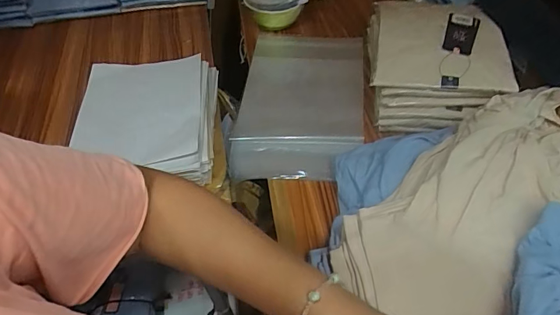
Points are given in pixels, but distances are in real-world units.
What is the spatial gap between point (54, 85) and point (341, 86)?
0.805 metres

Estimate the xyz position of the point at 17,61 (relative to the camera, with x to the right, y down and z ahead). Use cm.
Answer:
(-68.6, -25.1, 106.5)

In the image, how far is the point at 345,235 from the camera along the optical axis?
1.682ft

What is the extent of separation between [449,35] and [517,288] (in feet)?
1.425

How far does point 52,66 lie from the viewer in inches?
42.47

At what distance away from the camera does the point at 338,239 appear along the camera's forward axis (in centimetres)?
53.4

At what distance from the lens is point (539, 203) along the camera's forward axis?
0.476 metres

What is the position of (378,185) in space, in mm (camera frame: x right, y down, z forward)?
(136, 38, 562)

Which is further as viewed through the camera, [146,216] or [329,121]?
[329,121]

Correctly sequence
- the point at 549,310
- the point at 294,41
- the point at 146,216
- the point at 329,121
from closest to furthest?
the point at 146,216 < the point at 549,310 < the point at 329,121 < the point at 294,41

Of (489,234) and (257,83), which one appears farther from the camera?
(257,83)

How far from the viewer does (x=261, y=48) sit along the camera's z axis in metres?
0.907

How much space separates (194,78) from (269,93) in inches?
6.19

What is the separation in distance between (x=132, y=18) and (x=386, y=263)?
88.1cm

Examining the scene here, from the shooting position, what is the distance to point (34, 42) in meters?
1.043

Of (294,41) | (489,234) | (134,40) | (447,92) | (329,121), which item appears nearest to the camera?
(489,234)

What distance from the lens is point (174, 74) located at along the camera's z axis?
747 millimetres

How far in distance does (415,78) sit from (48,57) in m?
0.934

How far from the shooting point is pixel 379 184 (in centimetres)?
56.2

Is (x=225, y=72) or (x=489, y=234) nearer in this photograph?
(x=489, y=234)

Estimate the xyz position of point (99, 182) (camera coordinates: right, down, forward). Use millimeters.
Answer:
(-126, 18, 285)

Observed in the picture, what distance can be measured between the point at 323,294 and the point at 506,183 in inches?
13.31

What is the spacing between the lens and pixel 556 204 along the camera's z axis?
1.526 feet
